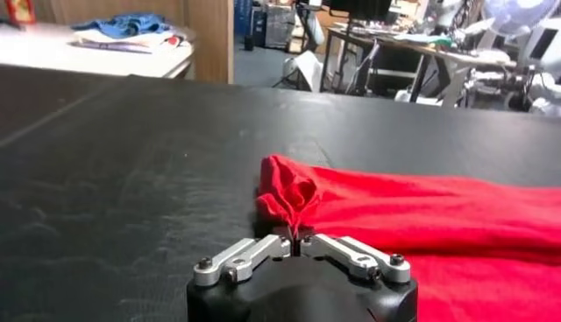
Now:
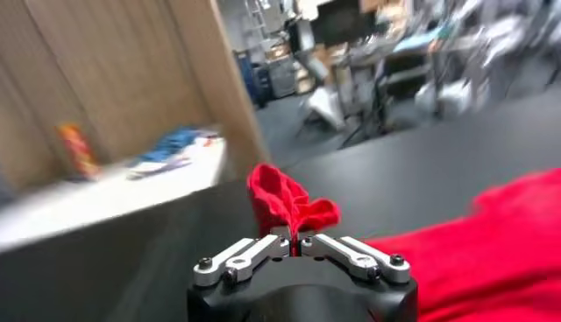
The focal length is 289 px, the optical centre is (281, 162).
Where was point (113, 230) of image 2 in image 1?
[20, 77]
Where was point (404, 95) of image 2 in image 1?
[383, 93]
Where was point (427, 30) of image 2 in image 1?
[430, 34]
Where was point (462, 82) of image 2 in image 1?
[435, 99]
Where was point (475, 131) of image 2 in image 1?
[440, 120]
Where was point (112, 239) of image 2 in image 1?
[14, 84]
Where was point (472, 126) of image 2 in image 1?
[439, 115]
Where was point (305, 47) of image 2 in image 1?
[311, 3]
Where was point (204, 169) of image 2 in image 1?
[159, 63]
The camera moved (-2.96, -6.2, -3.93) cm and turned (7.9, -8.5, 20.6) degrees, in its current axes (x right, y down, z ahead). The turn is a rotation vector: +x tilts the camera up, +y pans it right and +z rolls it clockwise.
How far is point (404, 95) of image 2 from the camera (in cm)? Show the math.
In image 1: (383, 93)
Lens distortion: small
Corrected for the turn = (383, 93) rotated by (-7.9, 8.5, -20.6) degrees = (404, 91)
Parallax in y = 91 − 95 = -4 px, too small to triangulate
Depth ≈ 371.2 cm
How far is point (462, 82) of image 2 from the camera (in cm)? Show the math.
In image 1: (435, 99)
Lens distortion: small
Corrected for the turn = (435, 99) rotated by (-7.9, 8.5, -20.6) degrees = (460, 75)
Parallax in y = 75 − 82 = -7 px, too small to triangulate
Depth ≈ 263.1 cm
